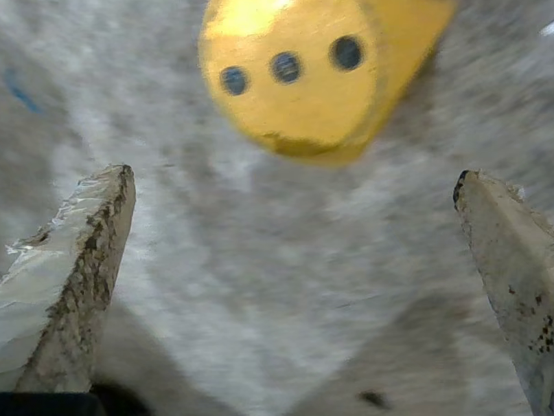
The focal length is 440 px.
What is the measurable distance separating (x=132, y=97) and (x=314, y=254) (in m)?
0.104

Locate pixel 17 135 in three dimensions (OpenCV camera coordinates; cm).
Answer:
(-14.7, -4.1, 24.3)

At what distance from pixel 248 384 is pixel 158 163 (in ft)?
0.456

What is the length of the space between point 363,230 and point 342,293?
3.4 cm

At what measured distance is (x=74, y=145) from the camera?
0.735 feet

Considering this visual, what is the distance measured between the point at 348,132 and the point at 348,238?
0.262 feet

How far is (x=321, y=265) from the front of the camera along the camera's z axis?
187 millimetres

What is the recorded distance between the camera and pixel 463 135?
0.450ft

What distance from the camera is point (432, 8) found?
93 mm

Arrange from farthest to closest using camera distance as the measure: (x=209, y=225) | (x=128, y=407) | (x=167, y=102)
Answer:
(x=128, y=407) → (x=209, y=225) → (x=167, y=102)

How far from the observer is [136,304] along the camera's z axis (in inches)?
10.60

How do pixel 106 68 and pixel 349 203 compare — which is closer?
pixel 349 203

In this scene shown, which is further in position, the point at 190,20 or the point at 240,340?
the point at 240,340

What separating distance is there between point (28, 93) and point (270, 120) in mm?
173

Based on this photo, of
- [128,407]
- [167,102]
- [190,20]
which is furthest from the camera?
[128,407]

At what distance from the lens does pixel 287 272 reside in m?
0.199

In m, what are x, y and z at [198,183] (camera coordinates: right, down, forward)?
(-0.036, -0.011, 0.197)

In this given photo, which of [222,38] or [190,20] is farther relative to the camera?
[190,20]

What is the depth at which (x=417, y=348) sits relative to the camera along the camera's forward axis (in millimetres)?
185

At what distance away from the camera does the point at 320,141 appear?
0.105 meters

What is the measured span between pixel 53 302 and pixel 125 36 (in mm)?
136

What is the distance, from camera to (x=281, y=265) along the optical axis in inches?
7.81

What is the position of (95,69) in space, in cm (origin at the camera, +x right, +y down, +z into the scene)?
(-8.1, -6.1, 19.2)
